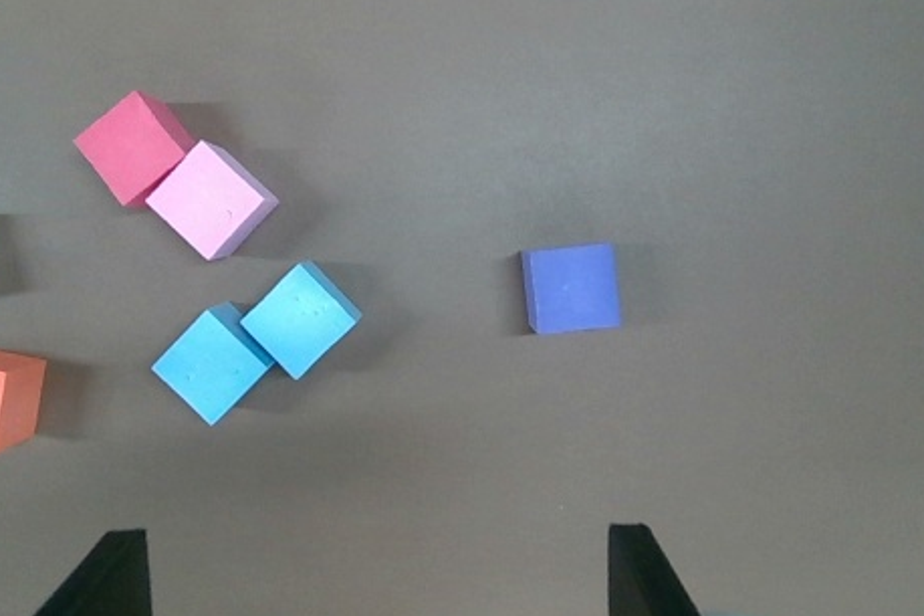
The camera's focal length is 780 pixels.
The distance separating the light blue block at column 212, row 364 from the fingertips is 42.1 centimeters.
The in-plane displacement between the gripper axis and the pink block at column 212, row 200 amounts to 14.0 centimeters left and 5.3 centimeters up.
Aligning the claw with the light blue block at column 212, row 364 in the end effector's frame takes 14.1 centimeters left and 6.4 centimeters down.
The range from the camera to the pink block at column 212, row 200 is 55.4 centimeters.
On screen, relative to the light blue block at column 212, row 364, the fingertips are lower.
